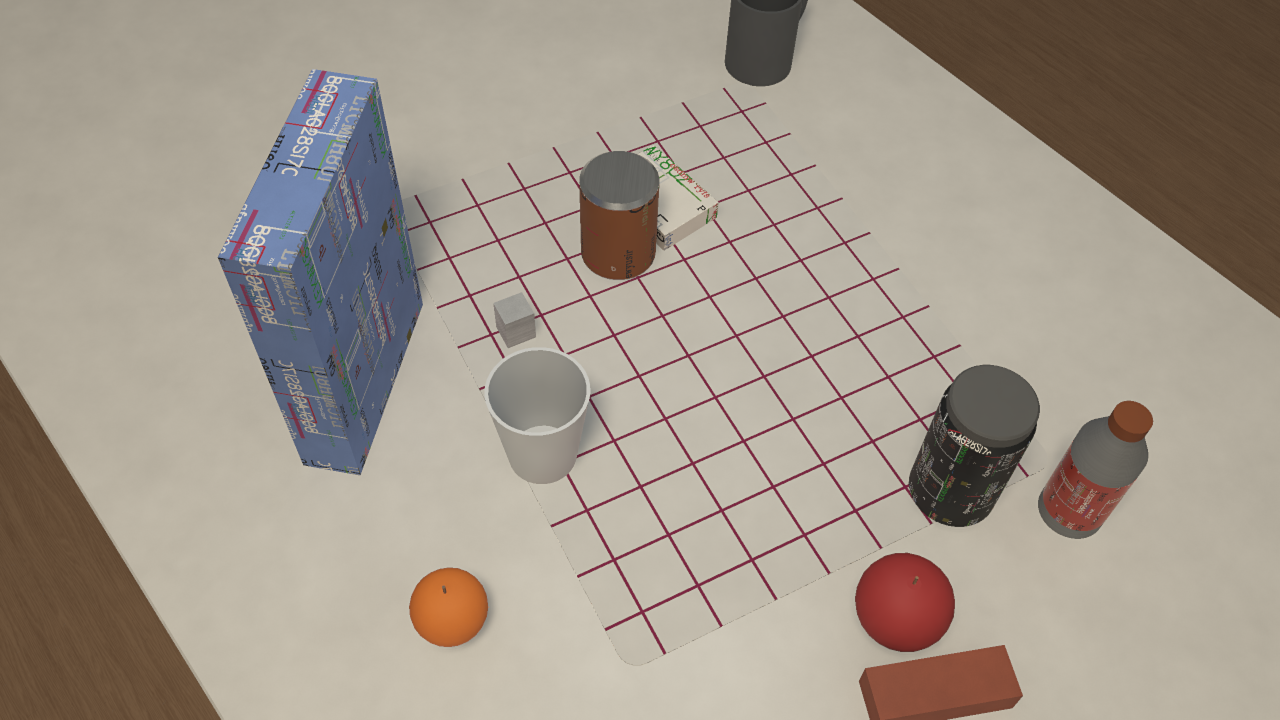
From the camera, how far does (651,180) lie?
3.650 feet

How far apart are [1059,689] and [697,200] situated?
563 mm

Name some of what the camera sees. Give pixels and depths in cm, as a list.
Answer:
- box (327,270): 89.1 cm
- jar (973,445): 93.7 cm

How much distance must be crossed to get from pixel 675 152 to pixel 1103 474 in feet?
1.836

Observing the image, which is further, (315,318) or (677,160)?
(677,160)

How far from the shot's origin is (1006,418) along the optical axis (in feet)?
3.054

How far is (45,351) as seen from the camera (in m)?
1.123

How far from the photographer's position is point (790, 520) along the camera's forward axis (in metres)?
1.041

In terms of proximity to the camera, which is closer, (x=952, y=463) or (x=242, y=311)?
(x=242, y=311)

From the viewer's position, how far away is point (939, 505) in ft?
3.335

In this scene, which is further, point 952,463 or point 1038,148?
point 1038,148

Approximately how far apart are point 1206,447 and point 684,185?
1.797 feet

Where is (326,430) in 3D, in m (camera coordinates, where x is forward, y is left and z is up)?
(1.000, 0.259, -0.058)

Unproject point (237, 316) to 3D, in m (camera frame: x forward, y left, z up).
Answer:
(1.151, 0.382, 0.041)

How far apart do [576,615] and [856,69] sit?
2.362 feet

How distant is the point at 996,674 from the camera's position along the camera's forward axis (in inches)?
36.95

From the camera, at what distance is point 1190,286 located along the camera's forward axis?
1.200m

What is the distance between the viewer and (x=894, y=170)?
128.0cm
